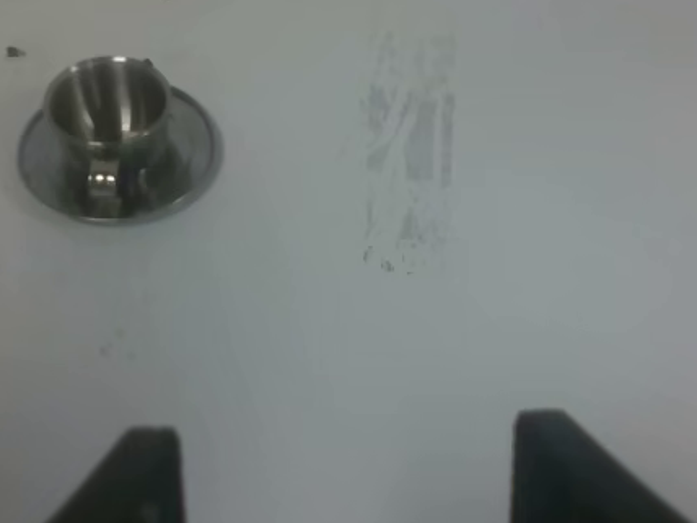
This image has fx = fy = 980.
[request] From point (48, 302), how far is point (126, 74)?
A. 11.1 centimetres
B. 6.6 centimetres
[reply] A
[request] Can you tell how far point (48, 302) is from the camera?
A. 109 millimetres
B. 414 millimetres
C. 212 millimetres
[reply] B
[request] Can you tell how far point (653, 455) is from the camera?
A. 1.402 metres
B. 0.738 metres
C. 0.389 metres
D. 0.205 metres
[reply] C
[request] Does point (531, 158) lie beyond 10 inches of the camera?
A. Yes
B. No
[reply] A
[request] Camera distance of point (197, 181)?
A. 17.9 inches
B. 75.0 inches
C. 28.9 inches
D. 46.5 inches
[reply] A
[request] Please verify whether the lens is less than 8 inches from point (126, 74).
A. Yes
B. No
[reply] B
